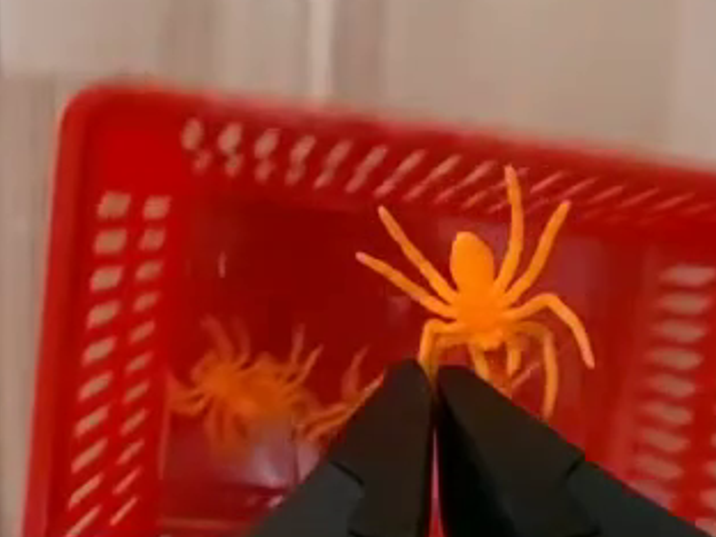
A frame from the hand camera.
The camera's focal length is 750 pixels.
* **point (473,104) to point (629,517) straight line (cm):** 14.1
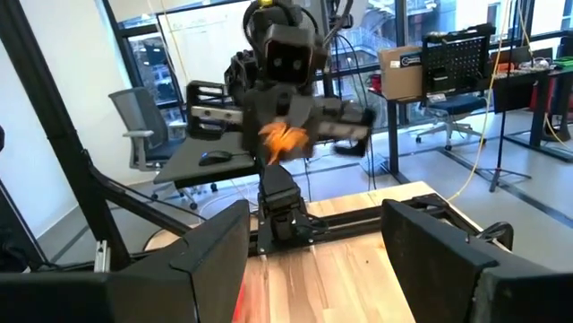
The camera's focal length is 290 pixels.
* **point (229,299) to point (69,46) straight line (cm):** 370.7
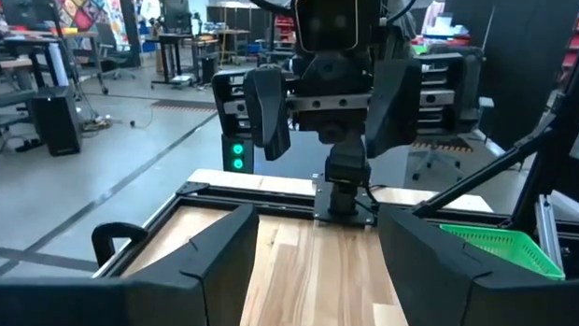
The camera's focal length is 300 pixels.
* **point (119,207) to point (104,291) straight line (cm):** 252.0
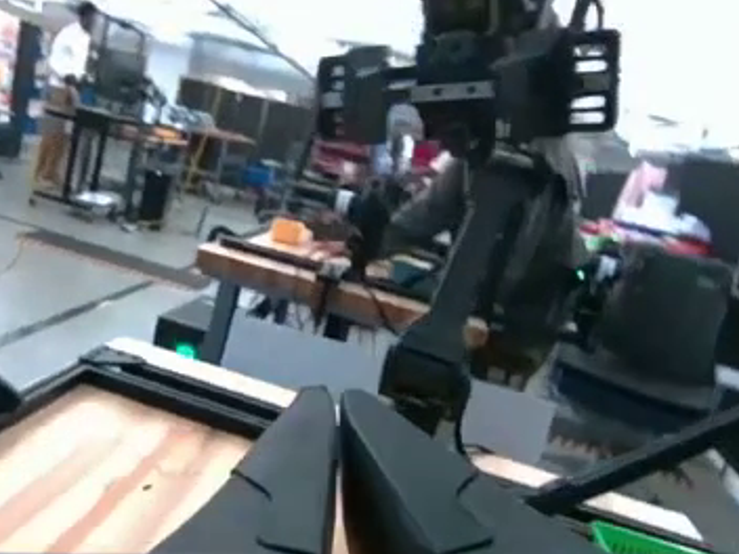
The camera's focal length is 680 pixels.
* **point (49,359) to point (460,57) straight line (cm):** 285.7
